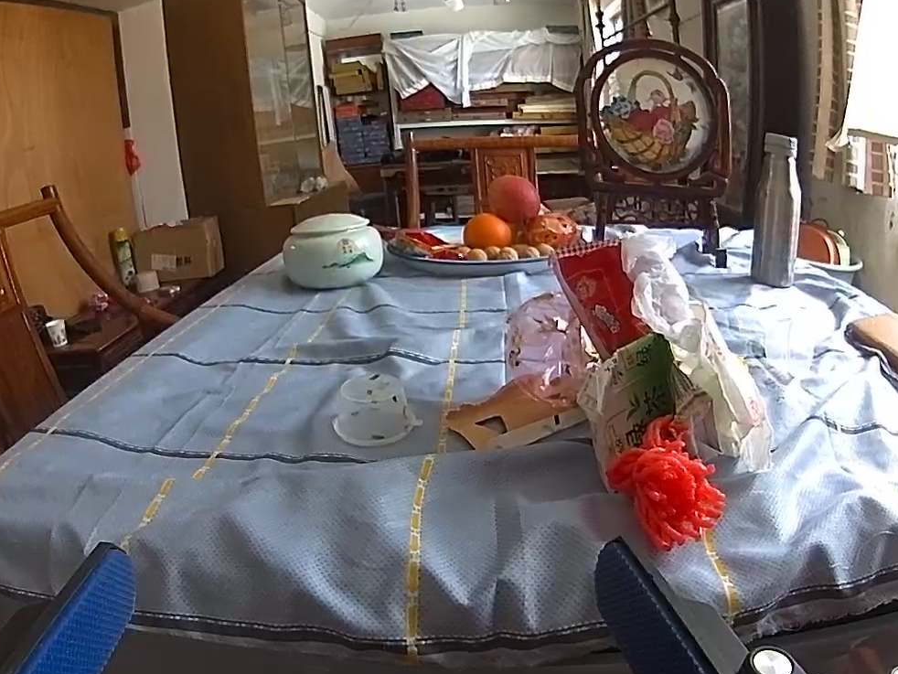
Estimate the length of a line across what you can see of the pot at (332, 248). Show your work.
Actual span: about 13.6 cm
Edges: (283, 251), (383, 251)
Span in the image = 383 - 283 = 100 px
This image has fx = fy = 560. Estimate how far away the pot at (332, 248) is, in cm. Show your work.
Depth = focal length * actual span / span in the image = 560 * 13.6 / 100 = 76.2 cm
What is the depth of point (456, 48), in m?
4.654
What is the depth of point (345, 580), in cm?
24.8
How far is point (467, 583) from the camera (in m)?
0.236
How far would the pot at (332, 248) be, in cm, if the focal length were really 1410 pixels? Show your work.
Depth = focal length * actual span / span in the image = 1410 * 13.6 / 100 = 191.8 cm
